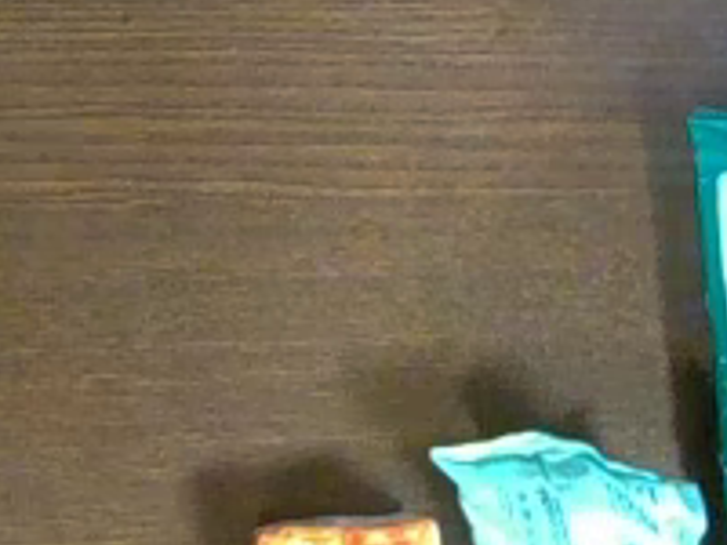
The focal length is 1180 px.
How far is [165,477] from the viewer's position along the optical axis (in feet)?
1.165

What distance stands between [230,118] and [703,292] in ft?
0.528

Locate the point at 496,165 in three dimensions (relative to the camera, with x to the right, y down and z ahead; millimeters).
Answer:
(40, -34, 389)

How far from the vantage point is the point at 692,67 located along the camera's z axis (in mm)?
407

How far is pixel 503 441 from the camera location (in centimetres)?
35.3

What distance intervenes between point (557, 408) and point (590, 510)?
0.173ft

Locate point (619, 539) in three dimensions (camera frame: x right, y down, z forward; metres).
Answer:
(0.068, 0.073, 0.339)

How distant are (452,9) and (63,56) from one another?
0.125 meters

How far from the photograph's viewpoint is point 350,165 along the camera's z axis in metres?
0.377

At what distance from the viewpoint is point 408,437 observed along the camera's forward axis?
0.374m

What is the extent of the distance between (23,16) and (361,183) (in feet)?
0.387

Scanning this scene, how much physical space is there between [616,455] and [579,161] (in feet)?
0.307

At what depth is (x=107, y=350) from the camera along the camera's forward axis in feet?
1.162

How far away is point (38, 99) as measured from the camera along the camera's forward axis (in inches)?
14.00

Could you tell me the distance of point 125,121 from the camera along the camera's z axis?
0.362 meters

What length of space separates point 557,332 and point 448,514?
0.067m

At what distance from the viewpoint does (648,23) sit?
405 millimetres

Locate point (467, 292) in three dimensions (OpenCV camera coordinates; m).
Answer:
(0.030, 0.006, 0.383)
